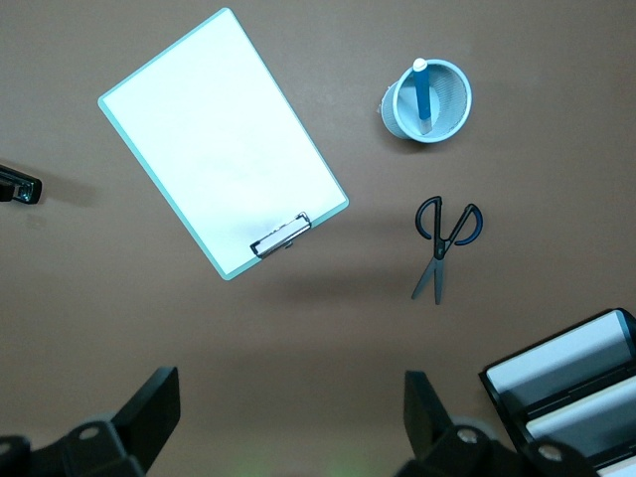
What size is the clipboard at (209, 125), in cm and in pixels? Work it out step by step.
Physical size ≈ 30.9 cm
Edge pixels: (161, 53), (288, 243)
Size in pixels = √((288 − 161)² + (243 − 53)²) = 229 px
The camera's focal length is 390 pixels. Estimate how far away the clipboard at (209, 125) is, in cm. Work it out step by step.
Depth = focal length × physical size / size in pixels = 390 × 30.9 / 229 = 52.6 cm
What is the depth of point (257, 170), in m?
0.544
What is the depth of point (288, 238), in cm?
55.9
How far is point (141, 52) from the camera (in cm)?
51.3
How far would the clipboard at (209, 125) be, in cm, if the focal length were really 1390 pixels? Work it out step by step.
Depth = focal length × physical size / size in pixels = 1390 × 30.9 / 229 = 187.6 cm
